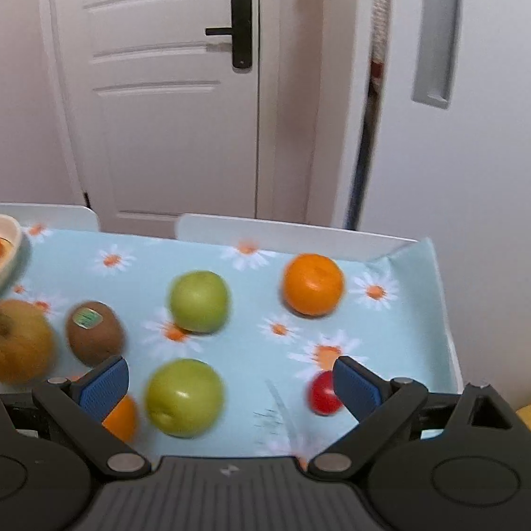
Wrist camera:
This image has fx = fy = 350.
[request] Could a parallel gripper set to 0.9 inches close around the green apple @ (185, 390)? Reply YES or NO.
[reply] NO
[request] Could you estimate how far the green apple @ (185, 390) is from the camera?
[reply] 8.3 inches
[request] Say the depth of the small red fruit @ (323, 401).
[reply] 9.2 inches
